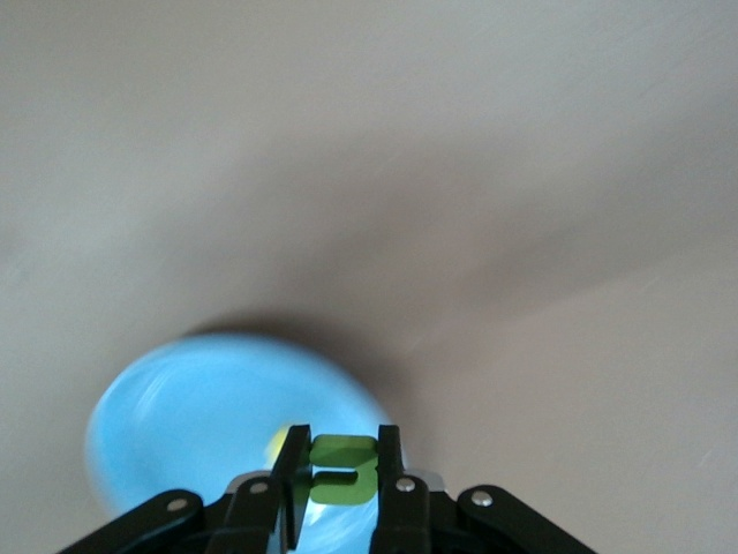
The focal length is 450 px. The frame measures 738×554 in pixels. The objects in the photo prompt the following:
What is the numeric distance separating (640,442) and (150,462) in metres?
0.318

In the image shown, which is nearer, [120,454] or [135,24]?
[135,24]

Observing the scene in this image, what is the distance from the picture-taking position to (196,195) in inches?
9.40

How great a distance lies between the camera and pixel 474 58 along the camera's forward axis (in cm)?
20.2

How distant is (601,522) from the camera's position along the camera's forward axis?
29.9 cm

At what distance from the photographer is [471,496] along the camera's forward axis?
109 mm

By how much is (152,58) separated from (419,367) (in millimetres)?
214

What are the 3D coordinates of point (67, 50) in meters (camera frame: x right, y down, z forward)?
(-0.149, -0.113, 0.216)

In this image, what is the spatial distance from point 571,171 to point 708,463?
8.13 inches

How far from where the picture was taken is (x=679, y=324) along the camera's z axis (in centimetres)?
24.1

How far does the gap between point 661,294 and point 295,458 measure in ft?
0.682

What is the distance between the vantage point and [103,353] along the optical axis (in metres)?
0.285

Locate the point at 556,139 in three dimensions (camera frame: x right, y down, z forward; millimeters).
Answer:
(87, -68, 211)

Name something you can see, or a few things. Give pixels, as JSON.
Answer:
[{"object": "yellow letter", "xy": [280, 442]}]

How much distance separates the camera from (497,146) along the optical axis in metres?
0.215

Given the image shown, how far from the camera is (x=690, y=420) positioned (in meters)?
0.263

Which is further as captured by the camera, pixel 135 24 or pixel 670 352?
pixel 670 352

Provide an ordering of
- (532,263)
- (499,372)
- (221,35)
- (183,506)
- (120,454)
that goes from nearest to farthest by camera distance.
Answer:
(183,506)
(221,35)
(532,263)
(499,372)
(120,454)
